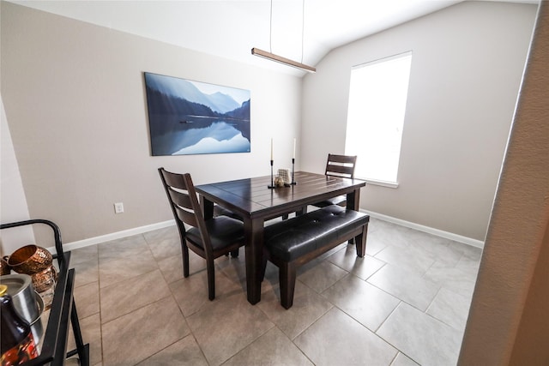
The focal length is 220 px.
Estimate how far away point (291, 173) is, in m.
2.145
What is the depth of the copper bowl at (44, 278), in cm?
74.9
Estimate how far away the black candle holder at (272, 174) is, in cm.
202.1
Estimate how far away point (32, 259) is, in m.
0.759
